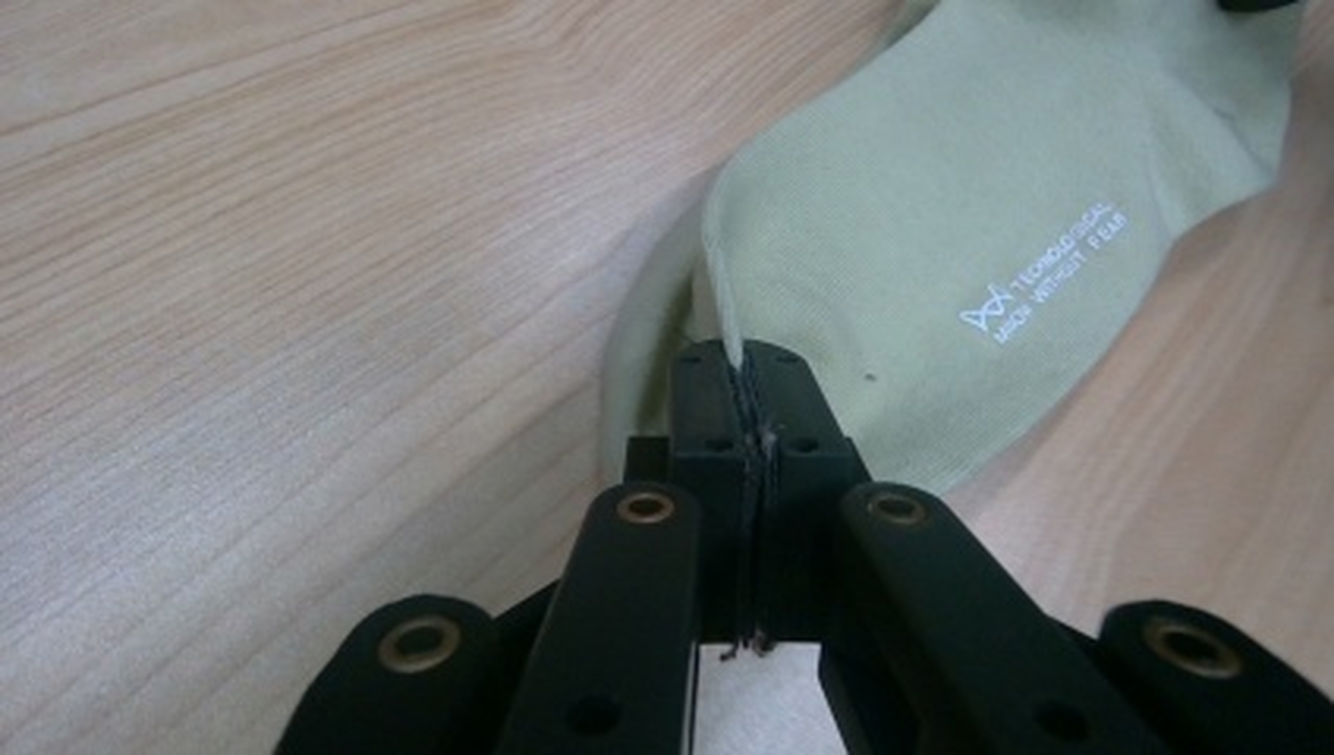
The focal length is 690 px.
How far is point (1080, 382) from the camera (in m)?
0.157
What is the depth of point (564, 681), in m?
0.052
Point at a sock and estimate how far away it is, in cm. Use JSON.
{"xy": [929, 237], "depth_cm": 15.2}
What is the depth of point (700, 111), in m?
0.165
